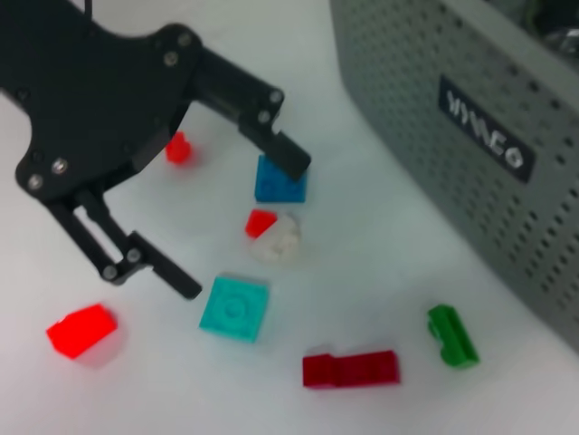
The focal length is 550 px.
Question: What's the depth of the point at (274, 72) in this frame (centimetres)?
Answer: 40.2 centimetres

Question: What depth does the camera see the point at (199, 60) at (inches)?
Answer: 8.5 inches

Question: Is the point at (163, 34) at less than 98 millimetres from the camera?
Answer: No

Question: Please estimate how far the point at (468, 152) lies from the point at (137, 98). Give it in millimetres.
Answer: 141 millimetres

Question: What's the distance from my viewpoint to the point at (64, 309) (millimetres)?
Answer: 331 millimetres

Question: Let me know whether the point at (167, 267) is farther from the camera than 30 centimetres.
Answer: No

